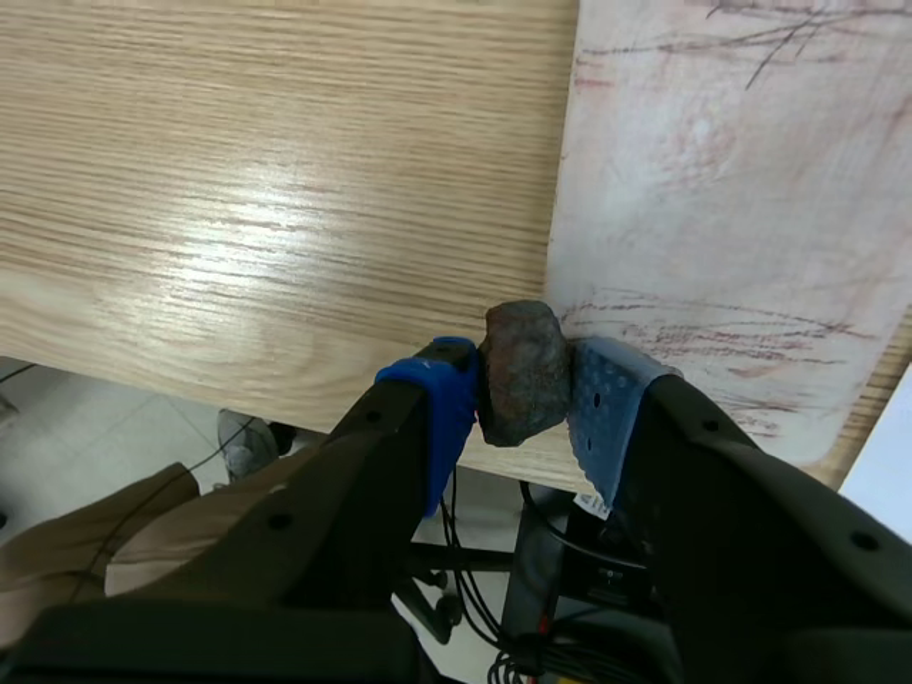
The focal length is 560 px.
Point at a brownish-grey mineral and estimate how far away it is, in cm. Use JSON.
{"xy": [523, 374], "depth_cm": 13.6}
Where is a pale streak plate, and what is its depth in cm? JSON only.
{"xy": [727, 200], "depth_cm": 10.2}
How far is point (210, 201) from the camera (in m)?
0.137
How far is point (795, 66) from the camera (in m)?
0.089
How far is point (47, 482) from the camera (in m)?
1.229
